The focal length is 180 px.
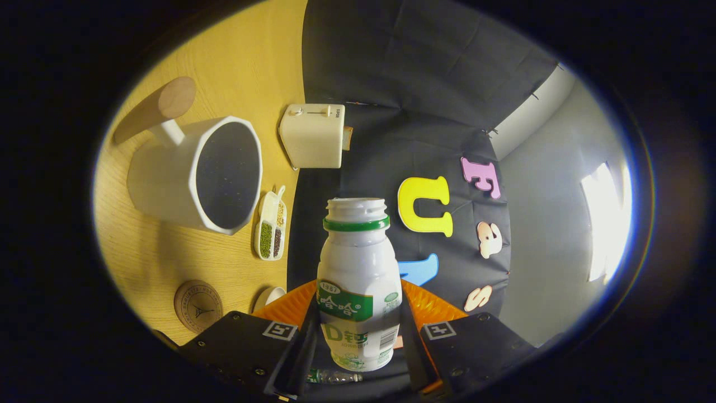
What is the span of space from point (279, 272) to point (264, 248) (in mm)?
244

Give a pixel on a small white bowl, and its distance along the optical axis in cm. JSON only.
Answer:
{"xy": [269, 296], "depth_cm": 35.6}

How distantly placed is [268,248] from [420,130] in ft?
3.903

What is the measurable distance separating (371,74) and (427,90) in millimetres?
366

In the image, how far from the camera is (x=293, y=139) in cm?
50.7

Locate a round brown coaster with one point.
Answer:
[198, 305]

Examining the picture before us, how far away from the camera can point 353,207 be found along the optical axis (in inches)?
3.70

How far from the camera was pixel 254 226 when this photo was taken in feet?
1.217

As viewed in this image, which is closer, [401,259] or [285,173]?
[285,173]

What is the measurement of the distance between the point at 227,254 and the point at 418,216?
858mm

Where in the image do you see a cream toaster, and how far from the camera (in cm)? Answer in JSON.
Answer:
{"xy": [314, 136], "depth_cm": 50.5}

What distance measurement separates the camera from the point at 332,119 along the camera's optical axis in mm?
487

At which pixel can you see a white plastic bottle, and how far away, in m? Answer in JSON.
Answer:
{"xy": [358, 286], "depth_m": 0.089}

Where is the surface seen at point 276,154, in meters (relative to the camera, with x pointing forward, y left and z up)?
(0.492, 0.262, 0.188)

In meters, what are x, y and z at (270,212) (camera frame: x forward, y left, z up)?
(0.439, 0.243, -0.012)

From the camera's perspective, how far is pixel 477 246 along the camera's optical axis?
956 millimetres

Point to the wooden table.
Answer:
[168, 257]

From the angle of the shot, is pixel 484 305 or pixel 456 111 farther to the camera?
pixel 456 111

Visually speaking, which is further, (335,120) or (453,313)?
(335,120)

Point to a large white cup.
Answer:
(196, 173)

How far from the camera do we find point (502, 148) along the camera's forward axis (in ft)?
5.143

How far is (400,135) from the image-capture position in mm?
1061

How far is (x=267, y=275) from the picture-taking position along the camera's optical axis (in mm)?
443
